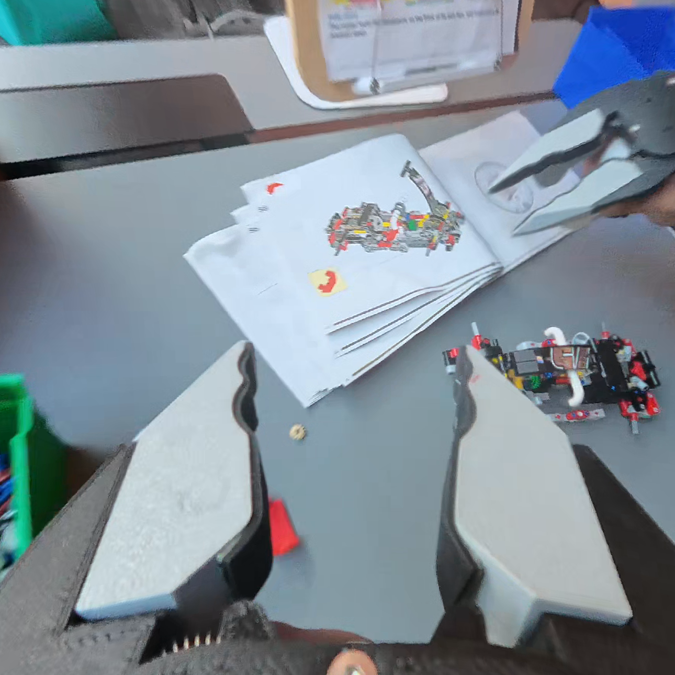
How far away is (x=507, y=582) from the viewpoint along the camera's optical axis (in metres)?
0.059

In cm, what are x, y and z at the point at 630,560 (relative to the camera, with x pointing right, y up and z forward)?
(4.7, -3.6, 6.1)

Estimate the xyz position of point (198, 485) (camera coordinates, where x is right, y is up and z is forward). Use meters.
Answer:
(-0.026, -0.029, 0.079)

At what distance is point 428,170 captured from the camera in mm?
486

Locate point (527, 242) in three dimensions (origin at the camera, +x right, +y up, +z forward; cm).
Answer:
(23.7, 11.2, 52.4)

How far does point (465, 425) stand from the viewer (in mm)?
96

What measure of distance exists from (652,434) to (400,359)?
0.293 metres

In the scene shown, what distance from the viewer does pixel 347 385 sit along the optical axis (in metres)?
0.391

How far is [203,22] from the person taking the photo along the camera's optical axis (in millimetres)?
1697

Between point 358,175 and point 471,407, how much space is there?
41.5cm

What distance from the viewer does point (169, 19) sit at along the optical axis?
65.64 inches

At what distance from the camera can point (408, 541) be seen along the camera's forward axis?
33.3 centimetres

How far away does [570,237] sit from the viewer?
1.813 ft

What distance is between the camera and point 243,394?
0.347 ft
